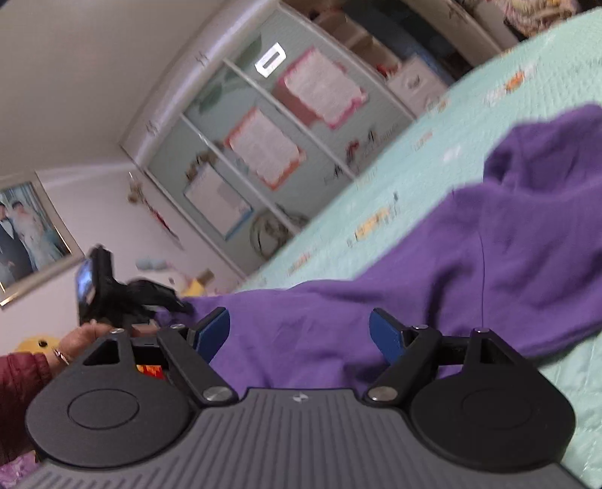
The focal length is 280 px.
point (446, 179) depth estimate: 382 mm
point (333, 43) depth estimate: 1812 mm
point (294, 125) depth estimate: 2123 mm
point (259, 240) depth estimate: 2504 mm
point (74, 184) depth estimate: 1682 mm
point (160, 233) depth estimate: 2191 mm
